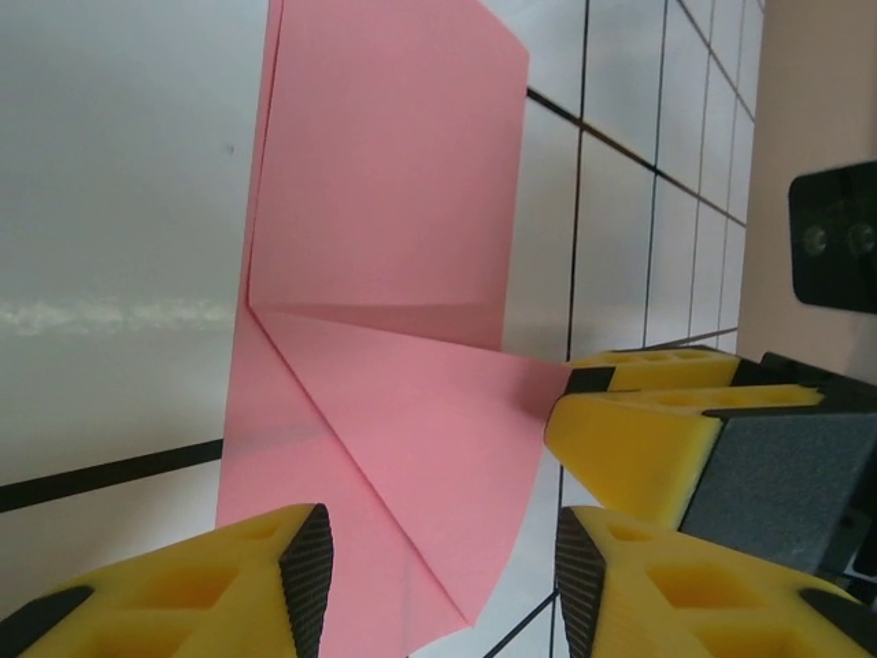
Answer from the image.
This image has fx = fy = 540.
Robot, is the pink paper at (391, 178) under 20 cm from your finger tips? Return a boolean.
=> true
